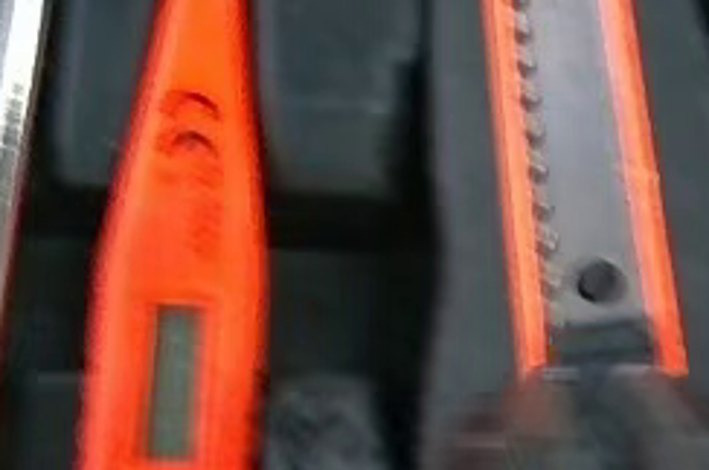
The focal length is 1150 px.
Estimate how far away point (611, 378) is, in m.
0.10
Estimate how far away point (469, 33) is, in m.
0.13
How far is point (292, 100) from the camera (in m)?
0.13
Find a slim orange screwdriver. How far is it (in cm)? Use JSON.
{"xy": [184, 259], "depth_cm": 12.1}
